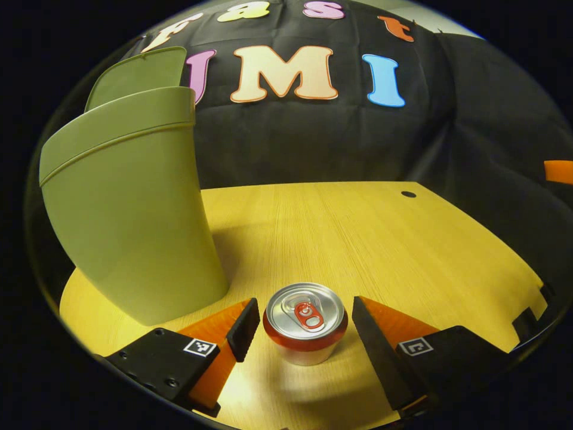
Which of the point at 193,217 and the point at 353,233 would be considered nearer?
the point at 193,217

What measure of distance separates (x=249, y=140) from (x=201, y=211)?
19.21 inches

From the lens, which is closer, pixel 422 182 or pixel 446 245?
pixel 446 245

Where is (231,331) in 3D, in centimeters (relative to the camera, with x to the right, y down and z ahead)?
(-3.5, 7.7, 9.0)

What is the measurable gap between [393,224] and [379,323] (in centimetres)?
34.2

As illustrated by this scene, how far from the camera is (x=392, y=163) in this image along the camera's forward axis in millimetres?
621

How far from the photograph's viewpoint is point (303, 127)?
56.5 centimetres

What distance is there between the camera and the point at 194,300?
0.20 m

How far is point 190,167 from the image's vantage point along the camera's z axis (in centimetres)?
16.0

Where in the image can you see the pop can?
(305,321)

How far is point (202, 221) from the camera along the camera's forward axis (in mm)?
189

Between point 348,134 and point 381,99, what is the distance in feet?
0.67

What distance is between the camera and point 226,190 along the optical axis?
0.63 m

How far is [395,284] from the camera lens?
228mm

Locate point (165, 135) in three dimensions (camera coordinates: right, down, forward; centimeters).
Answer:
(-10.2, -7.3, 12.1)

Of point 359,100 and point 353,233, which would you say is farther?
point 359,100

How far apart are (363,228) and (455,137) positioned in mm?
692

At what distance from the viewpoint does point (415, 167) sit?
0.62 m
